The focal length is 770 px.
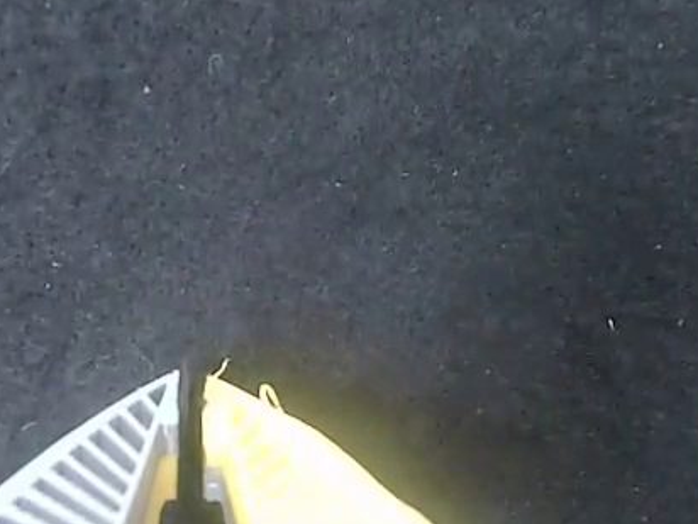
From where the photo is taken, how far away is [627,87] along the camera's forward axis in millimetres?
151

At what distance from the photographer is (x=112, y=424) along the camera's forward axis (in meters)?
0.109

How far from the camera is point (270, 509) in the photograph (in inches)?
3.72

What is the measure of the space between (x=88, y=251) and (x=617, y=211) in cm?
9.7

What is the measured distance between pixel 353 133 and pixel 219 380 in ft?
0.167

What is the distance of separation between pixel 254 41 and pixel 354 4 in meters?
0.020

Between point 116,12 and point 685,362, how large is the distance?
122 millimetres

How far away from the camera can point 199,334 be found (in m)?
0.134

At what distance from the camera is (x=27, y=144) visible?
13.2 cm

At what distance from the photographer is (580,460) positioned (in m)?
0.146

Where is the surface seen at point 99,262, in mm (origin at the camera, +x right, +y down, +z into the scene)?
(-44, 0, 132)

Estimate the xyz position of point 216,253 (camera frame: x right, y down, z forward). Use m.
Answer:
(-0.024, -0.002, 0.136)

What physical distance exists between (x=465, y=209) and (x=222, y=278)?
46mm

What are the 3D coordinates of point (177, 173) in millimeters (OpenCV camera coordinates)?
(-31, -16, 136)

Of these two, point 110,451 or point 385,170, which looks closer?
point 110,451

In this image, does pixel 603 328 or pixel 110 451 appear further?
pixel 603 328

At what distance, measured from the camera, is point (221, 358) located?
0.441 ft

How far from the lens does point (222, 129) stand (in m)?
0.138

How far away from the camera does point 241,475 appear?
0.334ft

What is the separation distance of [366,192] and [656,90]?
0.058 m
